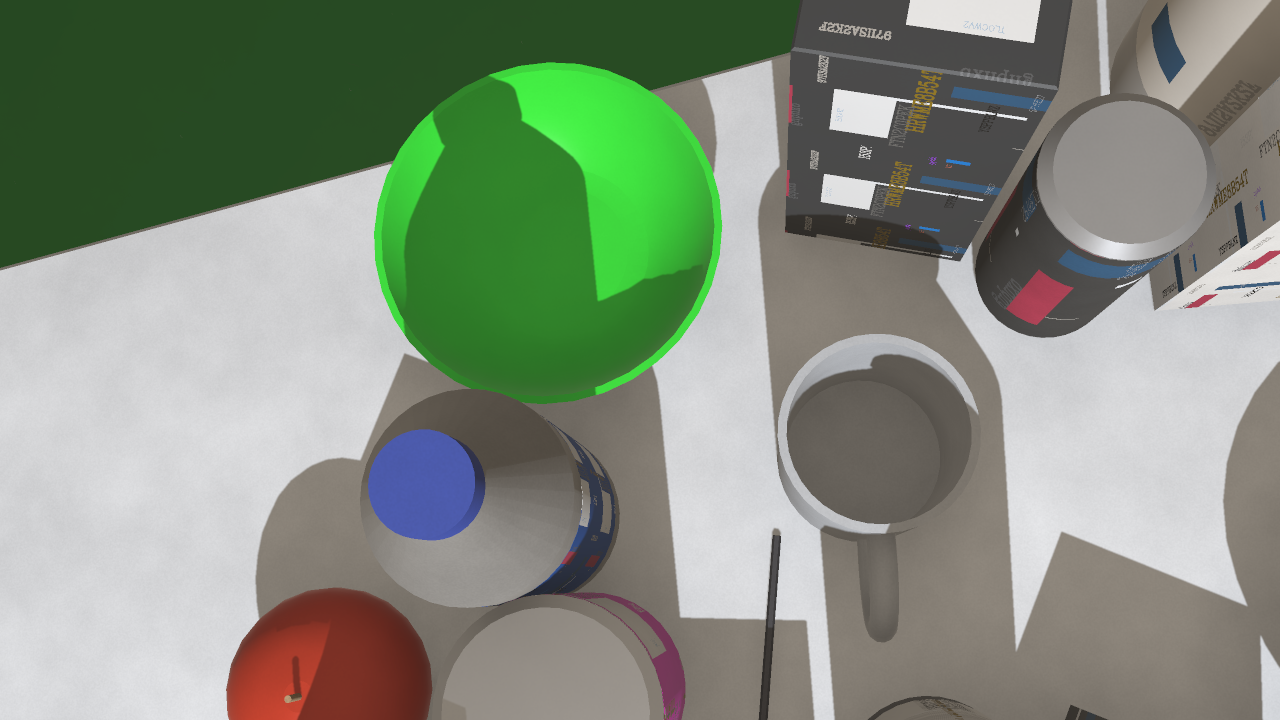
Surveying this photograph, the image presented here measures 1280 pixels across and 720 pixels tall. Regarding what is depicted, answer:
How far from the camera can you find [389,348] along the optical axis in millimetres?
548

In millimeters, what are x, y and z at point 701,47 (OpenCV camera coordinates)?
(67, -339, 1417)

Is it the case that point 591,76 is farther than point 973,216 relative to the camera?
Yes

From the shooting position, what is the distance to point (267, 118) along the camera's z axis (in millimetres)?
1455

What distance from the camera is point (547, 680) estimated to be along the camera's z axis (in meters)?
0.410

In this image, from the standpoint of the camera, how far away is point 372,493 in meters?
0.359

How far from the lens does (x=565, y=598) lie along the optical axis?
0.417m

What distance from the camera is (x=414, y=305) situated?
1.699 ft

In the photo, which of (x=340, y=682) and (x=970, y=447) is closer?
(x=970, y=447)

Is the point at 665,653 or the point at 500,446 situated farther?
the point at 665,653

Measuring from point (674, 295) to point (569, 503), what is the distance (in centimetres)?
13.9

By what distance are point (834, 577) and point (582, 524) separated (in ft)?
0.431

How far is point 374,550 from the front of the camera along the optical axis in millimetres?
408

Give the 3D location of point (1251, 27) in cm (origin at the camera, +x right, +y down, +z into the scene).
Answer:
(19.0, -10.3, 40.5)

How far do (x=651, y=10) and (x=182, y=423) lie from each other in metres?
0.991

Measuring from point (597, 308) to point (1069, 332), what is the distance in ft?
0.616

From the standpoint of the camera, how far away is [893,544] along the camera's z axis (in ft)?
1.445
